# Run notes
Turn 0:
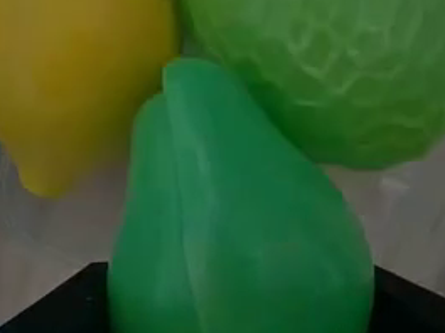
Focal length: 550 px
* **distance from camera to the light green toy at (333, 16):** 0.089 metres
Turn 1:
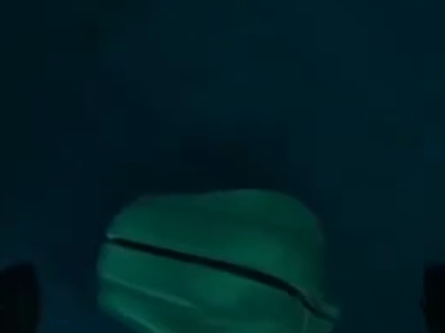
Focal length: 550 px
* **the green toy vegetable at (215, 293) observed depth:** 0.116 metres
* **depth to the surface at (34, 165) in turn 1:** 0.131 metres
